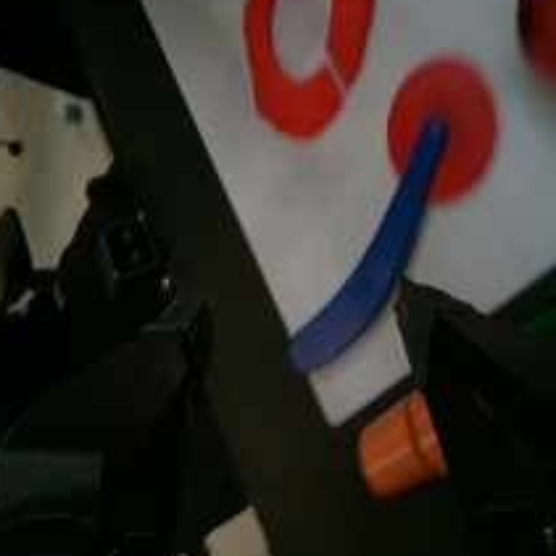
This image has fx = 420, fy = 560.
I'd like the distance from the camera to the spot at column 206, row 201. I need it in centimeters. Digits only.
35.4
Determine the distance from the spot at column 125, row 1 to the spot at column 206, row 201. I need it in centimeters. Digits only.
18.0
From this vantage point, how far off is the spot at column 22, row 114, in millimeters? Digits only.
2123
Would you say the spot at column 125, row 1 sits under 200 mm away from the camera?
No
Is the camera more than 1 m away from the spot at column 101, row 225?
No
